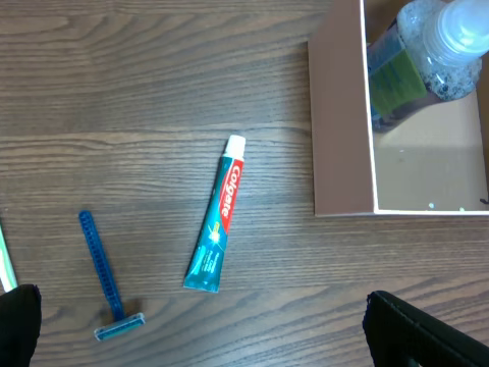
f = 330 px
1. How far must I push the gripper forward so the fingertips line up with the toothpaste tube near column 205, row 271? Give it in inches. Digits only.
6.5
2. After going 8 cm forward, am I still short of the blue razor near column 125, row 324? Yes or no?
Yes.
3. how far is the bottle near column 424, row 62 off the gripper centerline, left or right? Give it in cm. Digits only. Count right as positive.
16.1
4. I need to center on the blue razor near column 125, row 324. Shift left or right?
left
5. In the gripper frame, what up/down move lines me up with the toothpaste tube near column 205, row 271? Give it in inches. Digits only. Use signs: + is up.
-5.2
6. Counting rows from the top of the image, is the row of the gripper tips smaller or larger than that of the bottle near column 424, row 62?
Larger.
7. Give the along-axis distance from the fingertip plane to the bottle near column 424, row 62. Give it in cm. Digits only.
18.5
